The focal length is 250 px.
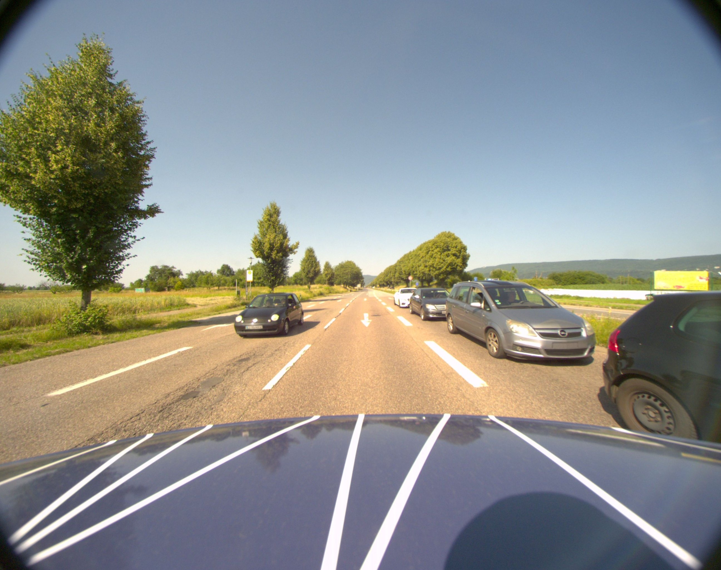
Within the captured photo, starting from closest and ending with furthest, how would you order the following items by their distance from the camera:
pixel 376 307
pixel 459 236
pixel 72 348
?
pixel 72 348
pixel 376 307
pixel 459 236

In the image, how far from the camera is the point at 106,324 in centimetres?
1001

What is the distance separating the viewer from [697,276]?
20353 millimetres

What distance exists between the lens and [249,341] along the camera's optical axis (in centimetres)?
833

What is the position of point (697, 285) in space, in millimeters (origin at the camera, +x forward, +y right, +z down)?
(20311, 26903, -212)

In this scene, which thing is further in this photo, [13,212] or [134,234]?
[134,234]

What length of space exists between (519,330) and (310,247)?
4790 cm

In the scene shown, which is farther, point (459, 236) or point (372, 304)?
point (459, 236)

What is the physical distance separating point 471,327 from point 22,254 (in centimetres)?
1478

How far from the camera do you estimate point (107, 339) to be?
928 centimetres

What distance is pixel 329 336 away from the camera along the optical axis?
872 centimetres

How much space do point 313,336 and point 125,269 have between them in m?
8.36

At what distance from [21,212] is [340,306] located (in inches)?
679

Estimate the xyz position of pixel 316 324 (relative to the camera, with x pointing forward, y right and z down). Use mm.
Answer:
(11665, -2069, 1705)

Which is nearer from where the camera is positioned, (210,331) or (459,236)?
(210,331)

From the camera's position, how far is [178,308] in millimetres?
20789

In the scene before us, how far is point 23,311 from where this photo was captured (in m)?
12.0

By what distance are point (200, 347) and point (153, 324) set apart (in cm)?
732

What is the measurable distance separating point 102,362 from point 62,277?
18.0ft

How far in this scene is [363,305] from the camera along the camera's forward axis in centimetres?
2203

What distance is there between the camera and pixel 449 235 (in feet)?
230

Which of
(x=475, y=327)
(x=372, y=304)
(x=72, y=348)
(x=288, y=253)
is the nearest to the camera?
(x=475, y=327)

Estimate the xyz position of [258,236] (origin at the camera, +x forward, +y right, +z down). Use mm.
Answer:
(28198, -11552, -5696)
